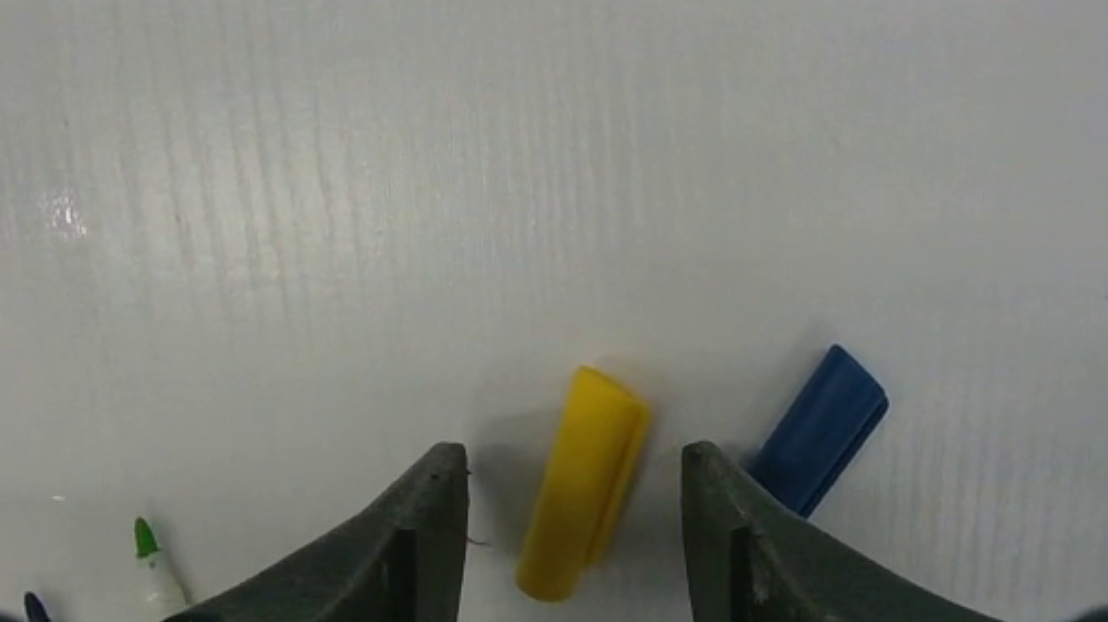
Judging by the image, how wide do you think the yellow cap is? Give it in cm.
Something like 1.4 cm.
From the camera, how far is the yellow cap? Give it in cm.
The camera is 14.7 cm from the yellow cap.
